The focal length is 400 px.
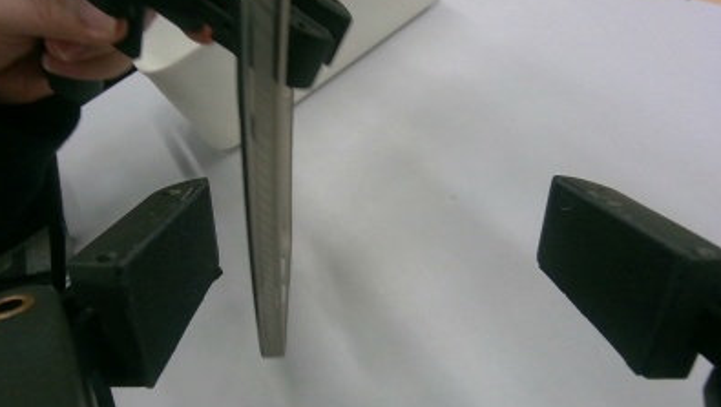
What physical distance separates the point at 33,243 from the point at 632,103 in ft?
1.578

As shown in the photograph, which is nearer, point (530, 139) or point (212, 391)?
point (212, 391)

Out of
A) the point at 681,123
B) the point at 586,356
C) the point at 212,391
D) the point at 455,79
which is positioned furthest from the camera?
the point at 455,79

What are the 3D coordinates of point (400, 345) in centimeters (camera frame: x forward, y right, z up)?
(21.9, 2.2, -7.9)

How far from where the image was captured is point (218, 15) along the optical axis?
130 mm

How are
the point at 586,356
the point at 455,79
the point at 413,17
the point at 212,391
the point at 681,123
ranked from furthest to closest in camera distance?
1. the point at 413,17
2. the point at 455,79
3. the point at 681,123
4. the point at 212,391
5. the point at 586,356

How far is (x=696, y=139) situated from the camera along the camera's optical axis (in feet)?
0.803

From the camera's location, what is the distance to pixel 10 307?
63 mm

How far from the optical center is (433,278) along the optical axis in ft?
0.776

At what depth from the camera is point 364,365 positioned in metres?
0.218

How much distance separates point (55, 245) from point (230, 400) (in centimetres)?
22.5

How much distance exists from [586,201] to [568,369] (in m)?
0.149

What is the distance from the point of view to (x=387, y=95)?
339 mm

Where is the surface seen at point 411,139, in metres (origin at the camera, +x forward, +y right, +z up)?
(0.304, 0.039, 0.049)

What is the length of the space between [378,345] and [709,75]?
27.9 cm

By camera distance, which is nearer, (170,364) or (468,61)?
(170,364)

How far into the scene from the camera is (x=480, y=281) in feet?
0.750

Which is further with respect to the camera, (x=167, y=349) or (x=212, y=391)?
(x=212, y=391)

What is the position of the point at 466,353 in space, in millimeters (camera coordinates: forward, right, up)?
(209, 55, -79)

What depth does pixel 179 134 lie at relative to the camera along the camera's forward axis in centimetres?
38.2

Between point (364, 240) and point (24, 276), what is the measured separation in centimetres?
28.3

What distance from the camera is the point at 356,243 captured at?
0.865 ft

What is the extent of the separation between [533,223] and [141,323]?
0.737 feet
